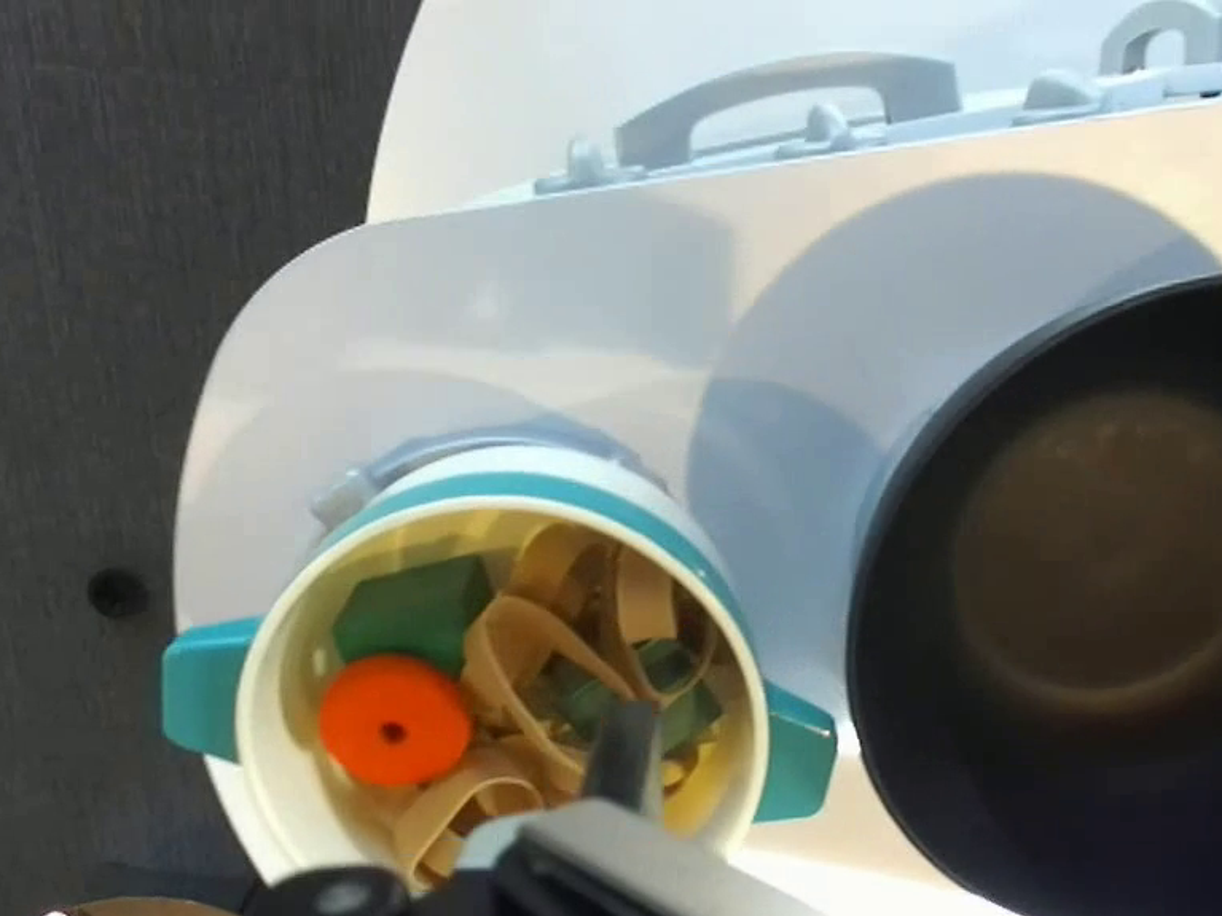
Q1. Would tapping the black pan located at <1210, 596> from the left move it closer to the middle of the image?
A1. no

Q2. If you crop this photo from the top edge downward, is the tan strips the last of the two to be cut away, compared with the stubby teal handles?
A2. no

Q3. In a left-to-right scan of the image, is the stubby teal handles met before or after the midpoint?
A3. after

